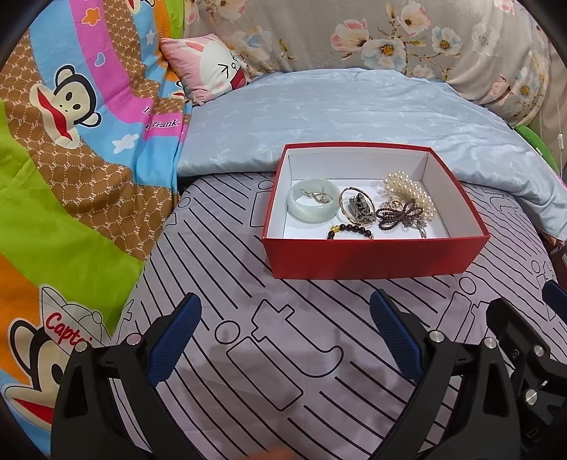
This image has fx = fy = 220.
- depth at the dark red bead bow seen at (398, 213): 25 centimeters
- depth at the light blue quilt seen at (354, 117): 42 centimeters
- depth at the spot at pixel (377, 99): 53 centimeters
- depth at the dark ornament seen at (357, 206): 27 centimeters
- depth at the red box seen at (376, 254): 18 centimeters
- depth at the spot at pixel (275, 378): 16 centimeters
